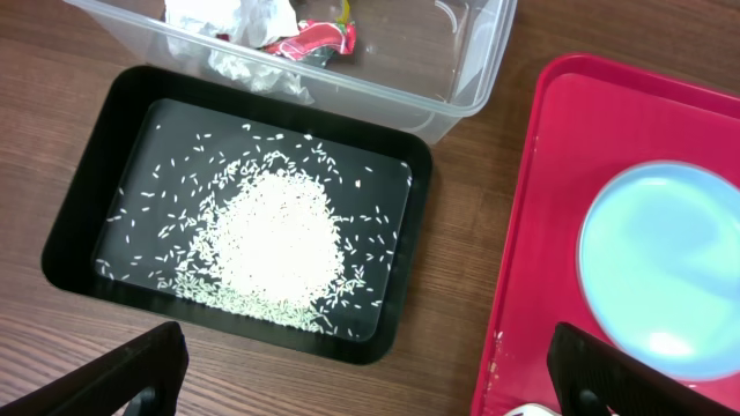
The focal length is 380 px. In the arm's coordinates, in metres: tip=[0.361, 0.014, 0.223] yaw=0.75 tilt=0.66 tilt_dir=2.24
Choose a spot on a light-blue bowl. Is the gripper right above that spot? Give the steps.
Light-blue bowl: at (659, 244)
Going straight down, the gripper lands at: (352, 301)
Error right in the picture: about 0.285 m
Error up in the picture: about 0.053 m
Picture right, in the arm's axes = (cos(yaw), sin(yaw)) = (cos(0.75), sin(0.75)) = (0.732, 0.682)
Picture up, in the arm's axes = (-sin(yaw), cos(yaw)) = (-0.682, 0.732)
Move = error right * picture right + error up * picture up = 0.285 * (0.732, 0.682) + 0.053 * (-0.682, 0.732) = (0.172, 0.233) m
Goal = tip + move = (0.361, 0.014) + (0.172, 0.233) = (0.533, 0.247) m
Distance to move = sqrt(0.172^2 + 0.233^2) = 0.290 m
Lined up (within 0.02 m)? 0.290 >= 0.02, so no
